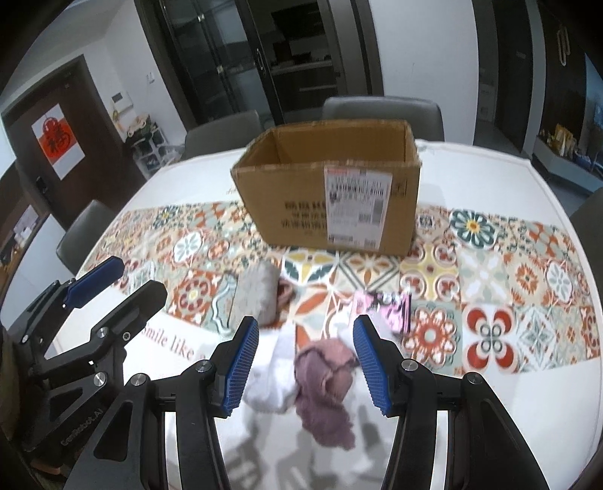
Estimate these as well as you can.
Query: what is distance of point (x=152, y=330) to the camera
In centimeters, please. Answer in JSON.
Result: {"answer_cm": 33.0}
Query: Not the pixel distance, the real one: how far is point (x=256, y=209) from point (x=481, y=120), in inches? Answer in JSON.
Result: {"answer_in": 146.3}
